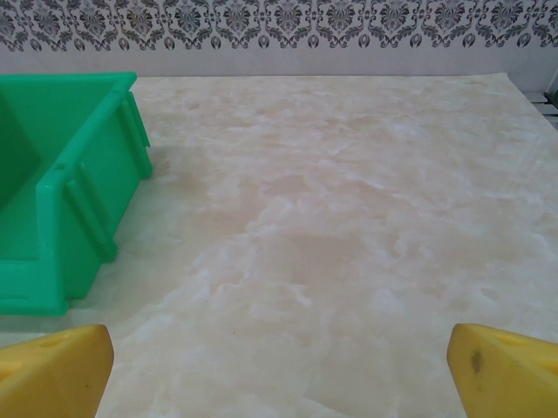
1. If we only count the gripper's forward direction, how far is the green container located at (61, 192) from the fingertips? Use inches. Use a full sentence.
Projected onto the approach axis, the distance from the fingertips to the green container located at (61, 192) comes to 3.6 inches.
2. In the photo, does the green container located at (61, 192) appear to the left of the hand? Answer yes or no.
Yes.
